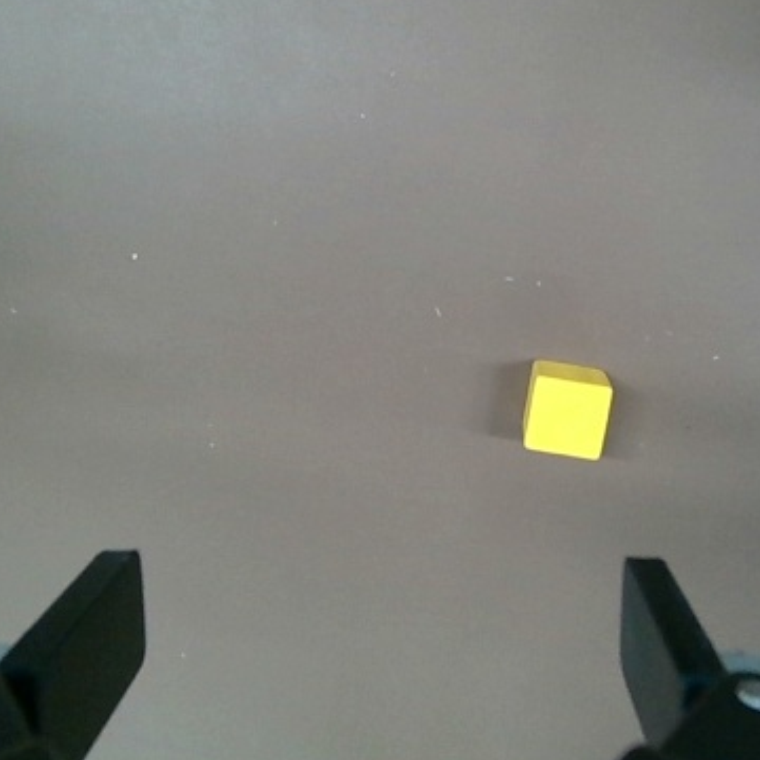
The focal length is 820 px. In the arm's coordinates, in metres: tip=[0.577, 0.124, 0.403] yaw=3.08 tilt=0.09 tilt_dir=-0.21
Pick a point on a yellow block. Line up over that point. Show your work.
Yellow block: at (568, 410)
Where the gripper would land: (475, 305)
Gap right in the image ≈ 0.061 m
Gap up in the image ≈ -0.061 m
Image right, in the arm's axes = (cos(yaw), sin(yaw)) = (cos(3.08), sin(3.08)) = (-0.998, 0.062)
Image up, in the arm's axes = (-sin(yaw), cos(yaw)) = (-0.062, -0.998)
Move = gap right · image right + gap up · image up = 0.061 · (-0.998, 0.062) + (-0.061) · (-0.062, -0.998) = (-0.057, 0.065) m
New position = tip + move = (0.577, 0.124) + (-0.057, 0.065) = (0.520, 0.189) m
Length of the move = √((-0.057)² + 0.065²) = 0.086 m
Lined up already (within 0.02 m)? 0.086 ≥ 0.02, so no
